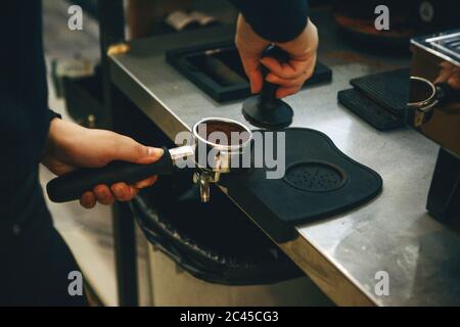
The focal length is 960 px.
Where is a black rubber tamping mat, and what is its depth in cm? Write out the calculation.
Location: (303, 185)
Endpoints: (231, 197), (376, 173)
Size in pixels = √((376 − 231)² + (197 − 173)²) = 147 px
True size ≈ 15.1 cm
Depth = focal length × true size ÷ size in pixels = 960 × 15.1 ÷ 147 = 98.6 cm
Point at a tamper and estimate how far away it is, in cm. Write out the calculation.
Location: (268, 99)
Endpoints: (266, 128), (274, 46)
Size in pixels = √((274 − 266)² + (128 − 46)²) = 82 px
True size ≈ 9.2 cm
Depth = focal length × true size ÷ size in pixels = 960 × 9.2 ÷ 82 = 107.7 cm
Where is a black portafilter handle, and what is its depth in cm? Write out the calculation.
Location: (104, 176)
Endpoints: (46, 190), (172, 161)
Size in pixels = √((172 − 46)² + (190 − 161)²) = 129 px
True size ≈ 13.0 cm
Depth = focal length × true size ÷ size in pixels = 960 × 13.0 ÷ 129 = 96.7 cm
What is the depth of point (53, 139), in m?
1.054
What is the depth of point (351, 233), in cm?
93.4
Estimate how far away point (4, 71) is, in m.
0.914
